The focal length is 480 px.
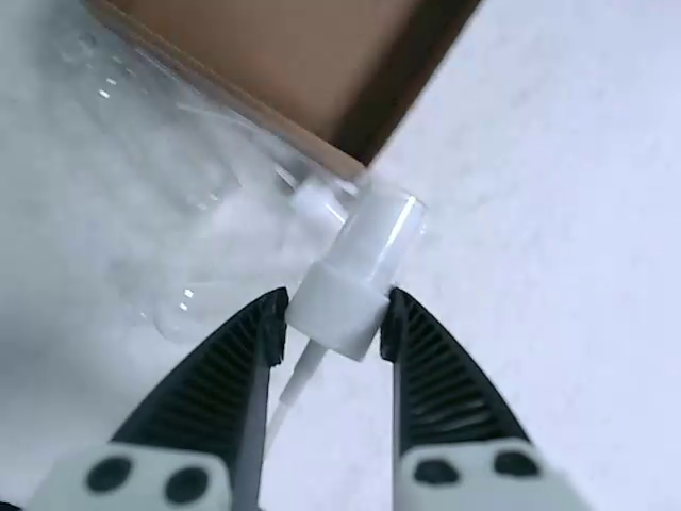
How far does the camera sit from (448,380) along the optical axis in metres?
0.101

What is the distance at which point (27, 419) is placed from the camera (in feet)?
0.865

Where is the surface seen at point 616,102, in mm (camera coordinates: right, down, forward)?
(170, -98, 307)

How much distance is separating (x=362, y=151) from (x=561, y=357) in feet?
0.587

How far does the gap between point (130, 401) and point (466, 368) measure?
232 mm

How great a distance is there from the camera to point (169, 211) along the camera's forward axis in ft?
0.882

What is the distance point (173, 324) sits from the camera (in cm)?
27.1

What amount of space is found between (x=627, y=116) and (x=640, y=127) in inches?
0.45

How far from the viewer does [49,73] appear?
25.7 centimetres

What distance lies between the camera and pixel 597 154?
12.08 inches

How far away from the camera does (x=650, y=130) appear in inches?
12.27

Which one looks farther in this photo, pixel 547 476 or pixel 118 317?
pixel 118 317

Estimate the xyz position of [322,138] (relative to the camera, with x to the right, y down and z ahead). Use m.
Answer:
(-0.015, -0.066, 0.272)

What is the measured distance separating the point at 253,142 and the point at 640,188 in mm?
246

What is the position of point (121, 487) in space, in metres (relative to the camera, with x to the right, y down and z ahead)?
(-0.034, 0.035, 0.073)

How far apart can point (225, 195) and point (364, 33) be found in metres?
0.125

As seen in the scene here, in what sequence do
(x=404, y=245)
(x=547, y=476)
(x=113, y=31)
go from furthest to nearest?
(x=113, y=31), (x=404, y=245), (x=547, y=476)

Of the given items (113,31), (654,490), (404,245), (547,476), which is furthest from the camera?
(654,490)

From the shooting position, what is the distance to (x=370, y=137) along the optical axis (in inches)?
10.86

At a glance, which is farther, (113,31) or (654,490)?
(654,490)

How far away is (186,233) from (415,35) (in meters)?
0.175

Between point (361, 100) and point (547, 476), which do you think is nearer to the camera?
point (547, 476)

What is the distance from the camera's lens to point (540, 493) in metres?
0.073
